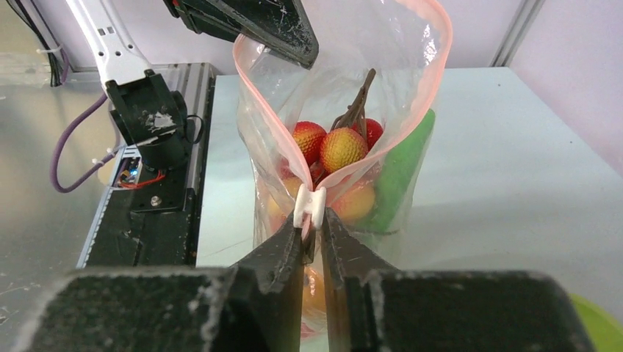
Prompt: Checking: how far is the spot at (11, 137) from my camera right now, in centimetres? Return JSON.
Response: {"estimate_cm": 52.6}

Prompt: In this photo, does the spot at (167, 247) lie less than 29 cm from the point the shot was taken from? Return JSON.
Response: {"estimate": false}

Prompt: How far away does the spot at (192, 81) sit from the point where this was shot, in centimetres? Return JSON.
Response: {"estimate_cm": 66.4}

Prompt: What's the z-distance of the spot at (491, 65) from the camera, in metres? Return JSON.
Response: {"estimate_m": 0.824}

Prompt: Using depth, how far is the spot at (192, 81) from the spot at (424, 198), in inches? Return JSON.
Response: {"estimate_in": 20.4}

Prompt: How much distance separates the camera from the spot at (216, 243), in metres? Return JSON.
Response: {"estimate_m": 0.419}

